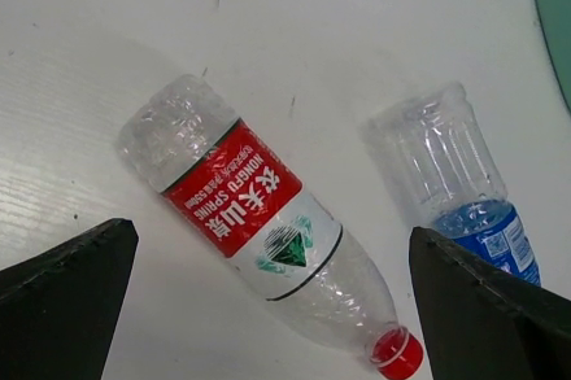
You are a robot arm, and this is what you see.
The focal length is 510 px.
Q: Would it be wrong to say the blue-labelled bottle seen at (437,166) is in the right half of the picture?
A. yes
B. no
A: B. no
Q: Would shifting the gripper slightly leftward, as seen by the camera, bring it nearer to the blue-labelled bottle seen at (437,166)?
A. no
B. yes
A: A. no
